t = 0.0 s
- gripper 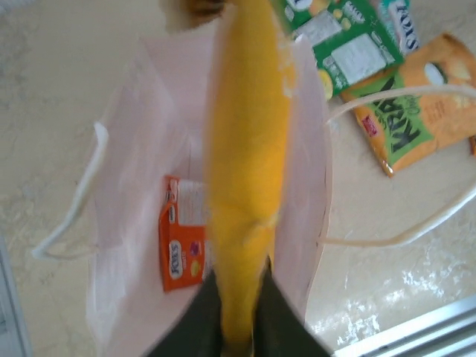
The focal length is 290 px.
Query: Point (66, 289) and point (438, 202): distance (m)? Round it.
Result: 0.57
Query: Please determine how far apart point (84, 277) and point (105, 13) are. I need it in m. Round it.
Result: 0.43
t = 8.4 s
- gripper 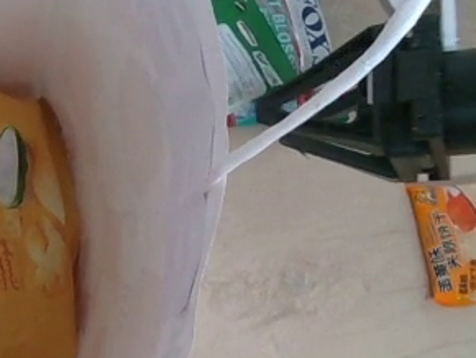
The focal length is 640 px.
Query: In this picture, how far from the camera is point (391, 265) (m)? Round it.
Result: 0.50
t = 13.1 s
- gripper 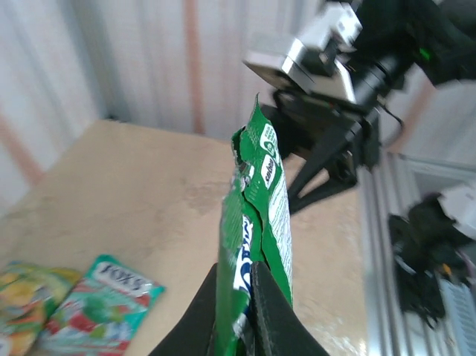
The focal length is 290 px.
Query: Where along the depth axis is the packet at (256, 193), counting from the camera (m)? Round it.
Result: 0.11
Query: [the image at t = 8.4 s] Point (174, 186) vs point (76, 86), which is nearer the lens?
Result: point (174, 186)
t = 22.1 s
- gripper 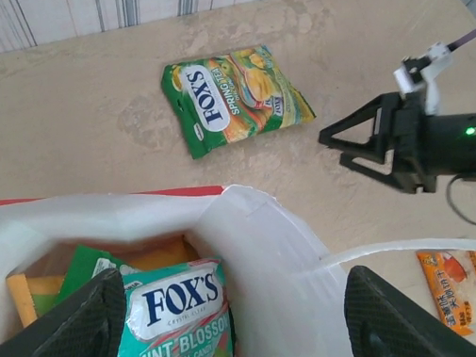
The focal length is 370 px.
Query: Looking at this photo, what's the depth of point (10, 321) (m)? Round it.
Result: 0.25
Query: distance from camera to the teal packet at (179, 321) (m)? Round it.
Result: 0.25
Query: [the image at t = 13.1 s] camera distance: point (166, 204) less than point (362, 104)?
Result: no
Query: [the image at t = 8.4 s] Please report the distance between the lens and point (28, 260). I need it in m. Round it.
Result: 0.30
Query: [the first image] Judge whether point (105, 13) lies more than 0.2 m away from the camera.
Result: yes
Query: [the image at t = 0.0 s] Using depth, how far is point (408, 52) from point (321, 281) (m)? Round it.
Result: 0.37
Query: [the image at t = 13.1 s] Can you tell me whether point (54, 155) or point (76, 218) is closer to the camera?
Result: point (76, 218)
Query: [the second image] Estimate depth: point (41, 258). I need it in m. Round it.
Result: 0.31
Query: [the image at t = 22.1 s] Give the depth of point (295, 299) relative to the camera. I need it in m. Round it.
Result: 0.22
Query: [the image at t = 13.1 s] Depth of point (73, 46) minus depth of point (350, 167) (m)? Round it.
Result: 0.44
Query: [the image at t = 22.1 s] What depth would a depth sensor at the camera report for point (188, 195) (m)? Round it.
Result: 0.19
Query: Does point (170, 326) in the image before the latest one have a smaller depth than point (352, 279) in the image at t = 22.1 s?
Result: no
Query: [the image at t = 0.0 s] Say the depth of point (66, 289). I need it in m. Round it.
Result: 0.42
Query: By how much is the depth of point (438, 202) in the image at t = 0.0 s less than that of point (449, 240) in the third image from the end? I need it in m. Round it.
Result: 0.08
